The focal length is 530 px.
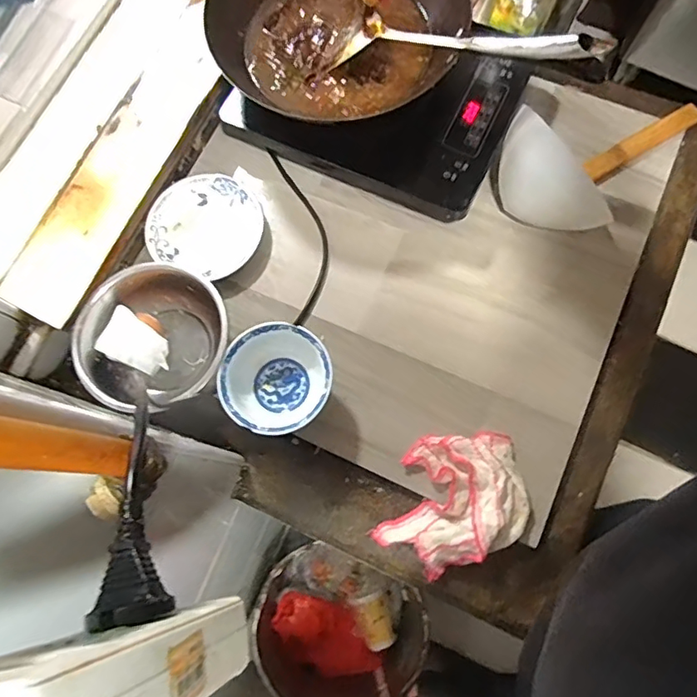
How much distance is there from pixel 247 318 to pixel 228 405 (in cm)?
13.5

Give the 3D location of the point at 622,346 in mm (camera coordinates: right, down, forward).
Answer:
(341, -3, 659)

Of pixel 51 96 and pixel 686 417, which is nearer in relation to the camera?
pixel 51 96

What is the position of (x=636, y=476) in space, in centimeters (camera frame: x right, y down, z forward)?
(67.0, 29.7, 123.1)

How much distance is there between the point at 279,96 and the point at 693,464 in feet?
4.125

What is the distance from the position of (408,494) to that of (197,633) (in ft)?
1.413

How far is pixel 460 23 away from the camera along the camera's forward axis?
0.626 meters

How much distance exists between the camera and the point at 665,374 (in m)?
1.347

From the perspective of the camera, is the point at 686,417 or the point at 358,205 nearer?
the point at 358,205

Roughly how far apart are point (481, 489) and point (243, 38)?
63.0cm

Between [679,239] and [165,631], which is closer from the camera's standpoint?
[165,631]

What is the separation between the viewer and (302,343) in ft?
2.016

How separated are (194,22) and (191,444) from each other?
54.9 cm

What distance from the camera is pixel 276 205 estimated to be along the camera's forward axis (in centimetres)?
71.7

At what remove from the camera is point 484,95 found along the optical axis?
0.684m

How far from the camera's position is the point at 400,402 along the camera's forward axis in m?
0.640

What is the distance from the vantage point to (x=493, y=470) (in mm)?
596

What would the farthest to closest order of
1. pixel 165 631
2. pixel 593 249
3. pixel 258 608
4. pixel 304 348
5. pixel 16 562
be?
pixel 258 608 → pixel 593 249 → pixel 304 348 → pixel 16 562 → pixel 165 631

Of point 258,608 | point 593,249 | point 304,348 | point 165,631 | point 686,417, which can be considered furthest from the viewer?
point 686,417

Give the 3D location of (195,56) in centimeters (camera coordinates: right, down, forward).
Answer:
(-19.7, -37.5, 68.2)

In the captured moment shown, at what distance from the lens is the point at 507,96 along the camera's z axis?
686 millimetres

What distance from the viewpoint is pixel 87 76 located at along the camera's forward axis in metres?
0.685

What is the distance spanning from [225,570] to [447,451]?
748 mm
